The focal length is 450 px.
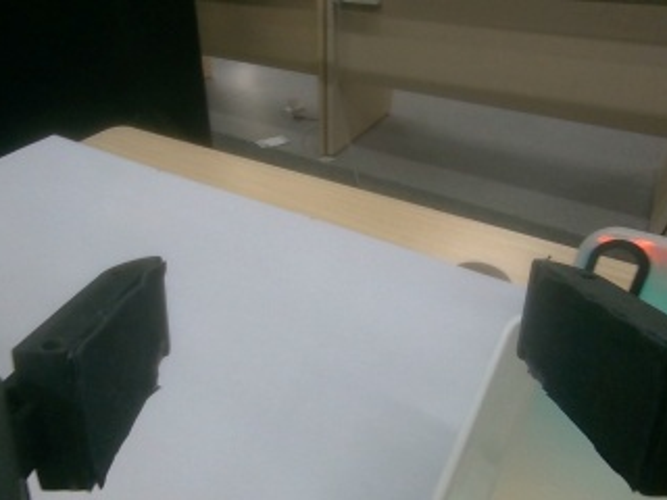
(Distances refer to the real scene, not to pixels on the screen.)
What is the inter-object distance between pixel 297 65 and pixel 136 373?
1813 millimetres

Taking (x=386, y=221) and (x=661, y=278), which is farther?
(x=386, y=221)

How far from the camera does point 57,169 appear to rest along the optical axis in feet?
1.612

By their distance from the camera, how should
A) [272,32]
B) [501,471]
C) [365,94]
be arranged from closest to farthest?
[501,471] < [272,32] < [365,94]

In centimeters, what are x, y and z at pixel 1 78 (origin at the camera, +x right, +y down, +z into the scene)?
(-80.4, -41.6, 103.4)

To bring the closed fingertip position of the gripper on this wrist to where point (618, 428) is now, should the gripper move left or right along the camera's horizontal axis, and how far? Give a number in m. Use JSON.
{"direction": "right", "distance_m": 0.045}

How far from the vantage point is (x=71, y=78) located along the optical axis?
1206mm

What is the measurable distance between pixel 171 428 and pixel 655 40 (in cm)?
148.1

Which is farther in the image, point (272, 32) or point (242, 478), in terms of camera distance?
point (272, 32)

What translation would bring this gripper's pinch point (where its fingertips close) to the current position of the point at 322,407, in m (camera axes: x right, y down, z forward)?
(-0.008, 0.086, 0.155)

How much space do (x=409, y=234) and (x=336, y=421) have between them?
21.8 cm

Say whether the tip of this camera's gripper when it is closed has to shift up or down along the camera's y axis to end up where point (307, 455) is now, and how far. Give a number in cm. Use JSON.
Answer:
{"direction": "down", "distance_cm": 10.5}

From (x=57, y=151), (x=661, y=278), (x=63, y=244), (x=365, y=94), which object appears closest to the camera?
(x=661, y=278)

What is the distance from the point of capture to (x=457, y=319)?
0.324 m

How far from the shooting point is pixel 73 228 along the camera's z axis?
407 mm

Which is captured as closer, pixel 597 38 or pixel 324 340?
pixel 324 340

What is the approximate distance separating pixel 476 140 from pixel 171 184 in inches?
71.11

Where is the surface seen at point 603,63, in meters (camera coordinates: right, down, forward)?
(0.747, -0.518, 1.304)

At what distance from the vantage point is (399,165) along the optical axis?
184.8cm

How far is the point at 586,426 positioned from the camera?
0.273ft

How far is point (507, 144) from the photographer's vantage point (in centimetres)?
200.5

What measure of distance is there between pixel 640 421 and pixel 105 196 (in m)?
0.475

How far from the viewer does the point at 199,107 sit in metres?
1.424

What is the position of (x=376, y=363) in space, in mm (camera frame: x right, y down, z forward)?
(27, 73, 294)

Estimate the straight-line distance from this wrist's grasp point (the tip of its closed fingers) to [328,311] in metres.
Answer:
0.220

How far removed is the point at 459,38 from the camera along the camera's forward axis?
142.4 centimetres
